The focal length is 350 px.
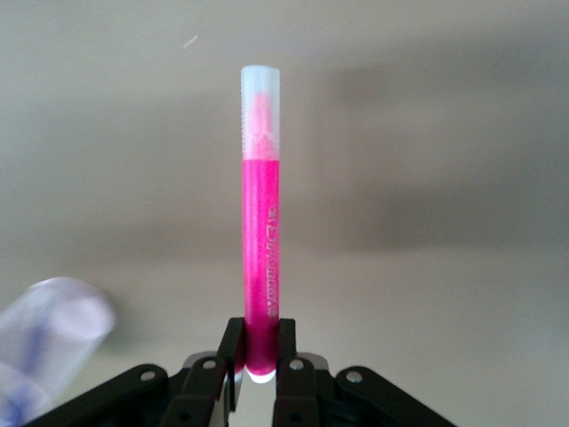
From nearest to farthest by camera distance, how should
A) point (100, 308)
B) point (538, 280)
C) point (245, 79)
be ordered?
point (245, 79) < point (538, 280) < point (100, 308)

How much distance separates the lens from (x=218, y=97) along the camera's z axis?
0.226m

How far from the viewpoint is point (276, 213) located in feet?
0.470

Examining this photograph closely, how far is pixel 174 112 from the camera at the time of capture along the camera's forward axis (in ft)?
0.771

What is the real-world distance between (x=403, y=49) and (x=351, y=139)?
0.197 feet

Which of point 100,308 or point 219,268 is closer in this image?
point 219,268

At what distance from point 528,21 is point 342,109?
0.355ft

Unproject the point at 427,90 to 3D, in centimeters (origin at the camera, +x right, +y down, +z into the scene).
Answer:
(8.5, -7.6, 20.8)

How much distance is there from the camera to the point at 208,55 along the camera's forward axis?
215 millimetres

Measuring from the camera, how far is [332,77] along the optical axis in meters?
0.212

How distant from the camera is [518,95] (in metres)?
0.203

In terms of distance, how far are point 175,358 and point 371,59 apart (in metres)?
0.333

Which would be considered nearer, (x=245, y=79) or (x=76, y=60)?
(x=245, y=79)

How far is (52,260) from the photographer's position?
31.6cm

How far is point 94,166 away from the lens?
26.3cm

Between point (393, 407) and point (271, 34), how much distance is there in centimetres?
19.9

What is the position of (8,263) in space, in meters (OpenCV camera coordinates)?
(-0.265, 0.047, 0.325)

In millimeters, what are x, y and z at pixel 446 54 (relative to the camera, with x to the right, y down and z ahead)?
(93, -93, 197)

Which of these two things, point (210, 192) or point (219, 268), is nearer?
point (210, 192)

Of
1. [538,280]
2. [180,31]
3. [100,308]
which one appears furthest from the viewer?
[100,308]

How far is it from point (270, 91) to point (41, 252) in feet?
0.966

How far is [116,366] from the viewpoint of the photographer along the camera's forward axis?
1.247ft

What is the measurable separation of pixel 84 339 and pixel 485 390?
1.255 ft
